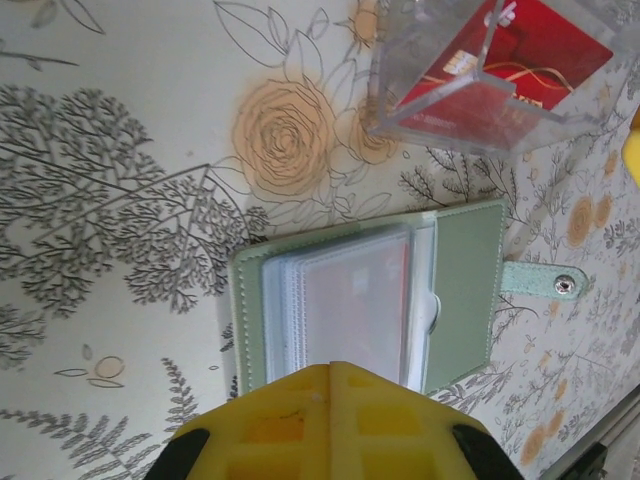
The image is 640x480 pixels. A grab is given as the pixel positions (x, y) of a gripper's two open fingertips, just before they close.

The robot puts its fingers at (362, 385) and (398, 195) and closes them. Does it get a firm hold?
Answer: Yes

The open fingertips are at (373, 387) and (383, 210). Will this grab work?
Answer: Yes

